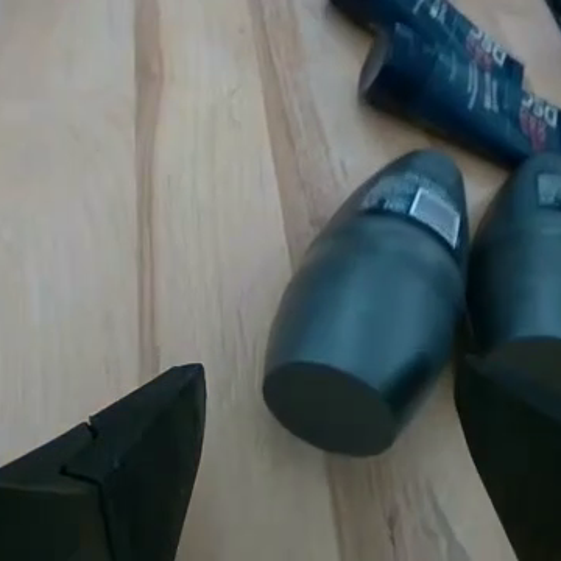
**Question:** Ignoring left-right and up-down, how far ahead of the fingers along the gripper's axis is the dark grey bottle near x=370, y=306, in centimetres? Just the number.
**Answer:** 0.9

